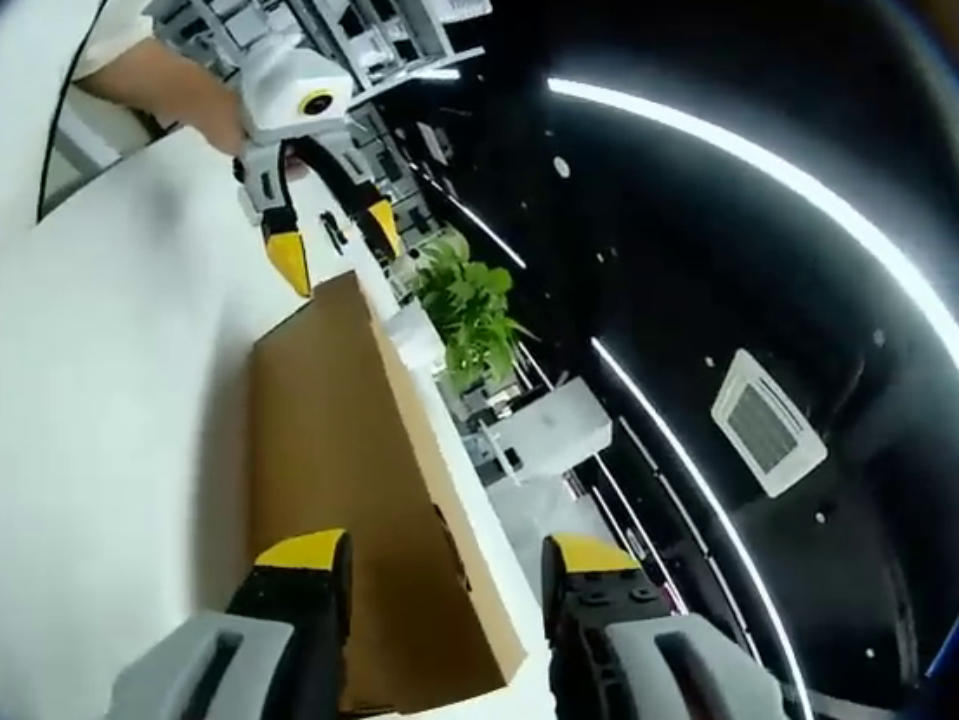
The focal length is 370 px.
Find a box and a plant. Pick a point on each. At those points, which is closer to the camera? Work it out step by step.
Box: at (345, 453), depth ~ 17.9 cm
Plant: at (462, 292), depth ~ 76.4 cm
Depths: 17.9 < 76.4
Answer: box
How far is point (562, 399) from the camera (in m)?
5.763
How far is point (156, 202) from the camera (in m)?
0.217
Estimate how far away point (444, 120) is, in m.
4.307
